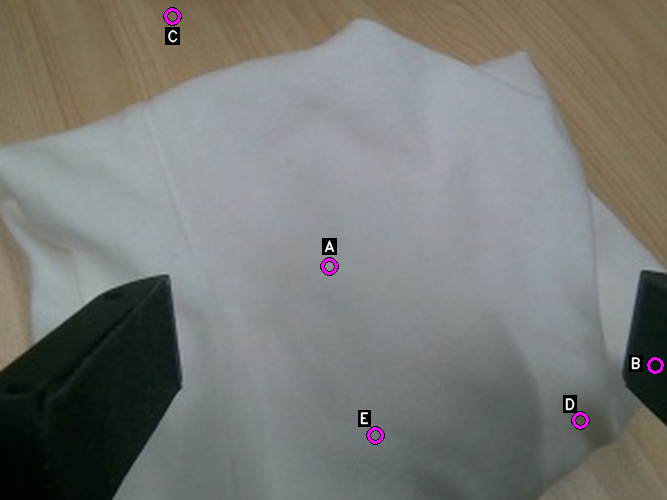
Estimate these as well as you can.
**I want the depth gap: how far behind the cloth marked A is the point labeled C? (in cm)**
Roughly 7.7 centimeters

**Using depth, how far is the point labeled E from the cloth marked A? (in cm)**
Roughly 4.1 centimeters

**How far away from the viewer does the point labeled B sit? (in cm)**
Roughly 8.1 centimeters

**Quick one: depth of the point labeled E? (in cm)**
Roughly 10.5 centimeters

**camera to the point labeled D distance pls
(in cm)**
Roughly 11.5 centimeters

